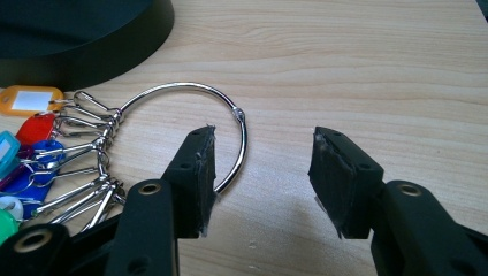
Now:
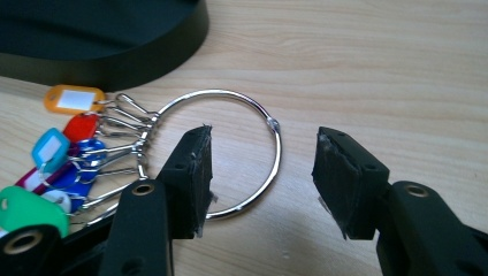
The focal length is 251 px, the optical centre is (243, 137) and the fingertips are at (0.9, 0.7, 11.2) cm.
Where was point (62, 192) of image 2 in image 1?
[14, 197]
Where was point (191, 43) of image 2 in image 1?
[155, 36]
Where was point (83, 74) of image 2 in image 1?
[39, 72]
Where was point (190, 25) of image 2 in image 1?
[152, 18]
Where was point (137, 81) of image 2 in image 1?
[98, 78]
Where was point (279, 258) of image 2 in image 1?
[245, 248]
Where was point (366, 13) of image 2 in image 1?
[331, 0]
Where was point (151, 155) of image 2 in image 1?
[113, 153]
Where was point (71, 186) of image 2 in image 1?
[25, 191]
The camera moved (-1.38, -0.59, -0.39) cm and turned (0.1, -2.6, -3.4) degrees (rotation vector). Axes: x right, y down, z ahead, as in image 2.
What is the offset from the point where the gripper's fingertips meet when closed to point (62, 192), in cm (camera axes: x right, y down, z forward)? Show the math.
Same point in image 1: (14, 197)
Lens distortion: small
Corrected for the turn = (14, 197) rotated by (-0.1, 2.6, 3.4) degrees = (31, 182)
Parallax in x = 31 - 62 = -31 px
Pixels from centre = 31 - 243 = -212 px
Depth = (focal length * move right - pixels from centre * move ahead) / parallax = (251 * (-1.38) - (-212) * (-0.39)) / (-31) = (-346.38 - 82.68) / (-31) = -429.06 / (-31) = 13.8 cm
Right of the camera: about -10.1 cm
Down from the camera: about 3.1 cm
Offset = (right, down, depth) - fingertips = (-10.1, 3.1, 13.8) - (0.9, 0.7, 11.2) = (-11.0, 2.4, 2.6) cm
Between the fingers? no
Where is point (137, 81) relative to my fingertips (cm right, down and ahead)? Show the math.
Same point in image 1: (98, 78)
Lens distortion: small
Corrected for the turn = (98, 78) rotated by (-0.1, 2.6, 3.4) degrees = (116, 72)
Parallax in x = 116 - 137 = -21 px
Pixels from centre = 116 - 243 = -127 px
Depth = (focal length * move right - pixels from centre * move ahead) / parallax = (251 * (-1.38) - (-127) * (-0.39)) / (-21) = (-346.38 - 49.53) / (-21) = -395.91 / (-21) = 18.9 cm
Right of the camera = (x - centre x) * depth / focal length = (137 - 243) * 18.9 / 251 = -8.0 cm
Down from the camera = (y - centre y) * depth / focal length = (81 - 137) * 18.9 / 251 = -4.2 cm
Offset = (right, down, depth) - fingertips = (-8.0, -4.2, 18.9) - (0.9, 0.7, 11.2) = (-8.9, -4.9, 7.7) cm
Between the fingers? no
